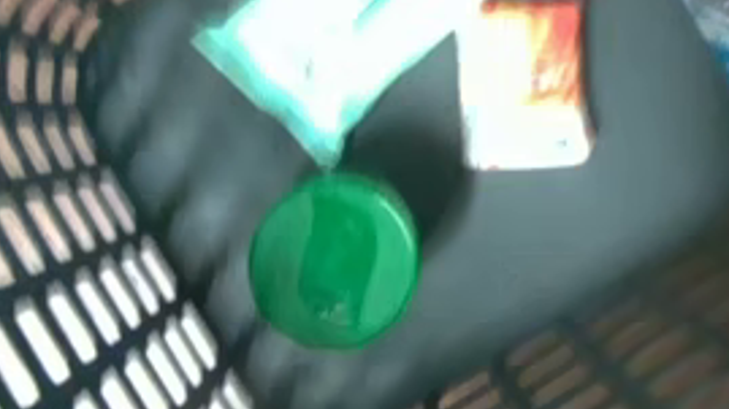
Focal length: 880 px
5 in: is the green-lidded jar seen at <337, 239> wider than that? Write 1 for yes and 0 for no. 0
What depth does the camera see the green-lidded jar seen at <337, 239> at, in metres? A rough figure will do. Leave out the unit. 0.33
